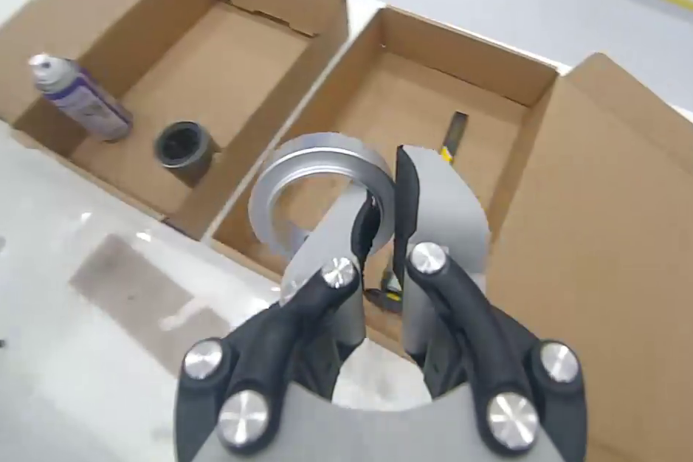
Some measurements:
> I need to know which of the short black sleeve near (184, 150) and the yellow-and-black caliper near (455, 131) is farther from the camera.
Of the short black sleeve near (184, 150) and the yellow-and-black caliper near (455, 131), the more distant from the viewpoint is the yellow-and-black caliper.
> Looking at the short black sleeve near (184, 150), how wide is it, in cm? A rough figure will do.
For the short black sleeve near (184, 150), the width is 6 centimetres.
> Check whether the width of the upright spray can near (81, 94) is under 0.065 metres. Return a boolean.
True
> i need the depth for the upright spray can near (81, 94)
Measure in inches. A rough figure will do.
The depth of the upright spray can near (81, 94) is 13 inches.
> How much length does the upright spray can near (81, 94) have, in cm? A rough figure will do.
The overall length of the upright spray can near (81, 94) works out to 11 centimetres.
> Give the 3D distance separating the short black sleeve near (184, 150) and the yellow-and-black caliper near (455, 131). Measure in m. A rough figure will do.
The distance from the short black sleeve near (184, 150) to the yellow-and-black caliper near (455, 131) is 0.28 metres.
